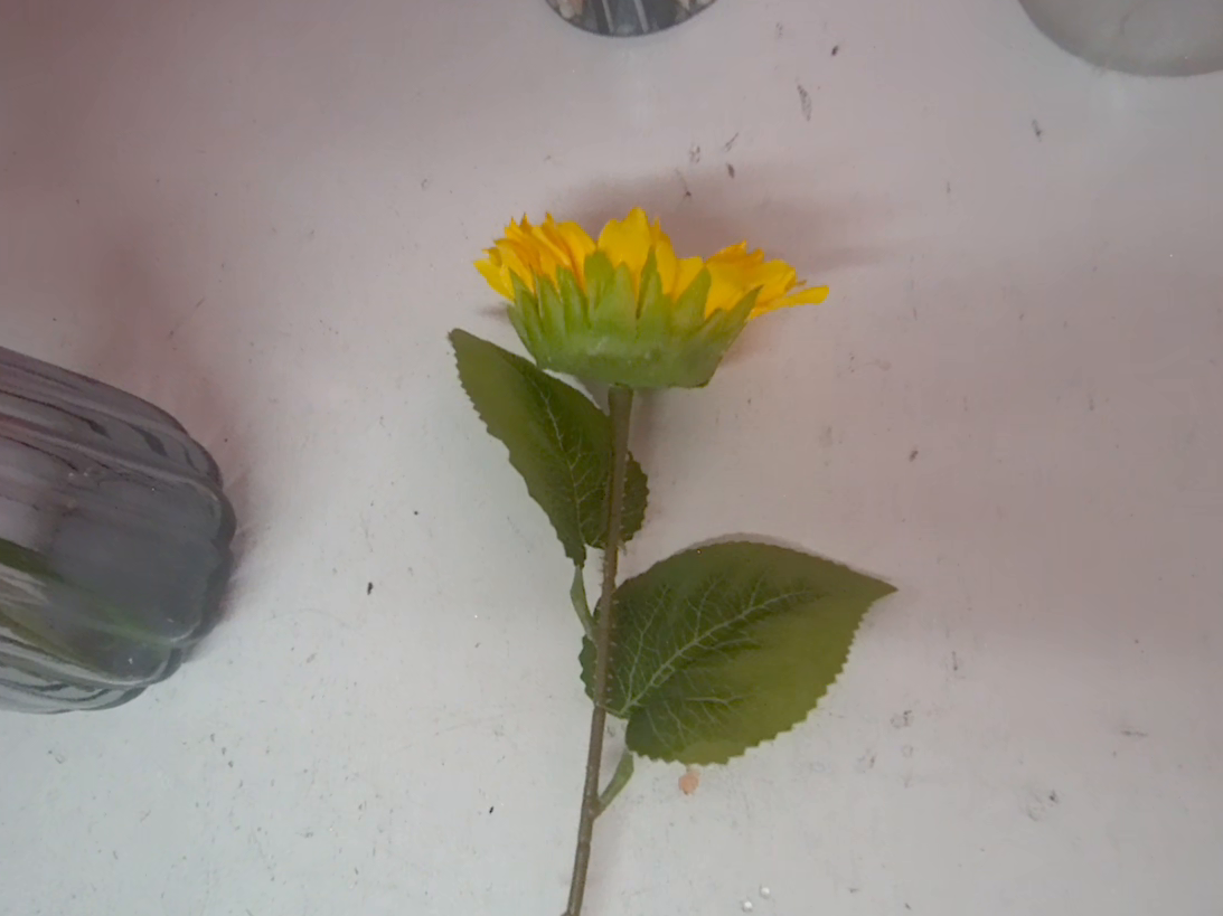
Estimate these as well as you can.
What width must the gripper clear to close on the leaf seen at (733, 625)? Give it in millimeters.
66 mm
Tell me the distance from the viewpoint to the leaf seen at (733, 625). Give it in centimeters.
22.2 cm
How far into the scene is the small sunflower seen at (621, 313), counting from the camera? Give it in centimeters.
19.9 cm
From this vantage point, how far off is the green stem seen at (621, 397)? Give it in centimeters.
22.7 cm
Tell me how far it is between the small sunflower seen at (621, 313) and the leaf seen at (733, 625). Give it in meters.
0.090 m
